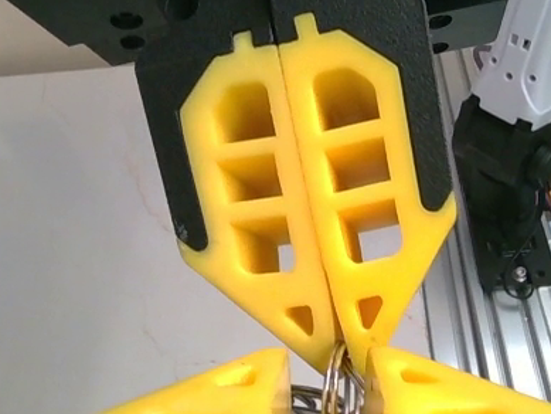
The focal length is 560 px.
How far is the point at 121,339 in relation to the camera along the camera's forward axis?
547 millimetres

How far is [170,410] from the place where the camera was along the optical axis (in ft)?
0.247

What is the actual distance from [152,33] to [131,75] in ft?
2.323

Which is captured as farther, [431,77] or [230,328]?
[230,328]

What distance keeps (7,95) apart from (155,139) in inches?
31.82

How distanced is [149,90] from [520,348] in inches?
18.30

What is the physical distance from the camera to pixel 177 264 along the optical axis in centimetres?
58.8

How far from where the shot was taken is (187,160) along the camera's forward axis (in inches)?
4.01

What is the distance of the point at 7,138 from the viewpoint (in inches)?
29.72

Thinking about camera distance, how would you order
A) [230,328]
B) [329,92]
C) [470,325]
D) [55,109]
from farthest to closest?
[55,109] > [230,328] > [470,325] > [329,92]

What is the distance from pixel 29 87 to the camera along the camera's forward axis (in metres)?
0.816

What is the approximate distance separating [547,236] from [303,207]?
50.9 cm

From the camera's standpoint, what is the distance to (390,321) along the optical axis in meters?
0.102

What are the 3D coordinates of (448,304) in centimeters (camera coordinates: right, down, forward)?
(16.1, 9.0, 51.4)

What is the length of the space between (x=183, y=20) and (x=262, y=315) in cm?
5.5

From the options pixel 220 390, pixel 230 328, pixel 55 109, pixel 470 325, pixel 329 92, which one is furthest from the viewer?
pixel 55 109

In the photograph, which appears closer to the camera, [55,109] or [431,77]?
[431,77]

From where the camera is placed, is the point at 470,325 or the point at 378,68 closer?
the point at 378,68

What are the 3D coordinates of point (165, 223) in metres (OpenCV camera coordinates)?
(-0.120, 0.017, 0.625)

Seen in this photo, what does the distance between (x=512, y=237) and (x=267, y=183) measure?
18.70 inches

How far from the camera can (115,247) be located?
2.020ft

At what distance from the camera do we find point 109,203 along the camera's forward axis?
65.6 centimetres

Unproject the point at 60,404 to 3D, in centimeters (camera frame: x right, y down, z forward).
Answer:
(-19.0, 17.4, 51.9)
